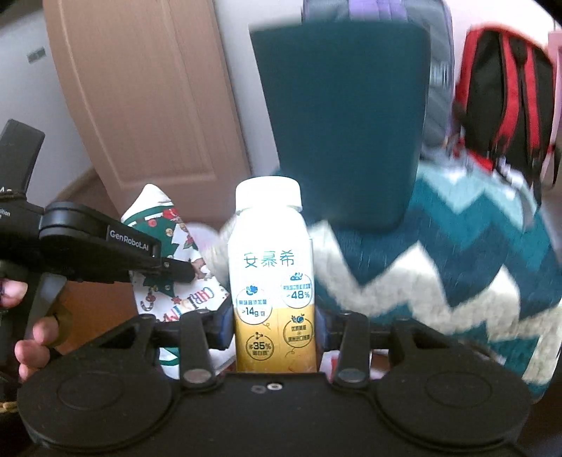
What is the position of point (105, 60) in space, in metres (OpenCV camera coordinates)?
(-0.623, -0.635, 0.615)

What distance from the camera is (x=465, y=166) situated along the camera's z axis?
1.490ft

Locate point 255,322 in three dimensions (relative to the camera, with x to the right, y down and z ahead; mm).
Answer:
(-10, 38, 113)

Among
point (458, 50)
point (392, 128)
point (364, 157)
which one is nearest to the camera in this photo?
point (392, 128)

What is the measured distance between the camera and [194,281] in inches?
8.03

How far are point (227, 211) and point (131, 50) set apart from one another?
2.427 feet

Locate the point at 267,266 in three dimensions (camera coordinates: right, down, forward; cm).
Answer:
(-0.5, 1.3, 11.7)

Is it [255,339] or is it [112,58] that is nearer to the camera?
[255,339]

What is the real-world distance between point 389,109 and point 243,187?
0.192 metres

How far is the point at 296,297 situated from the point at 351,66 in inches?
8.80

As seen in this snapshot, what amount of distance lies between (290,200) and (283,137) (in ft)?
0.754

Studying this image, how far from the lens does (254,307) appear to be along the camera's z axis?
114 mm

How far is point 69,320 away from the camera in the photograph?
2.574 ft

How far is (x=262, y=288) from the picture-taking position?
0.378 ft

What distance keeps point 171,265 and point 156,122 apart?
837 mm

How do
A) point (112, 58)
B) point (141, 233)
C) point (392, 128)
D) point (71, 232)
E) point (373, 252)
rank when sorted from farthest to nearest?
point (112, 58)
point (373, 252)
point (392, 128)
point (141, 233)
point (71, 232)

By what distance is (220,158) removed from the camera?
34.25 inches

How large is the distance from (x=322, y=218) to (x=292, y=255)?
0.921ft

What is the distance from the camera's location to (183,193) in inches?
39.93

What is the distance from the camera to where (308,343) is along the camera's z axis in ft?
0.376

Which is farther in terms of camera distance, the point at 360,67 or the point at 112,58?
the point at 112,58

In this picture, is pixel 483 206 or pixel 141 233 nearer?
pixel 141 233

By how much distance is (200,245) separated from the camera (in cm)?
72.6
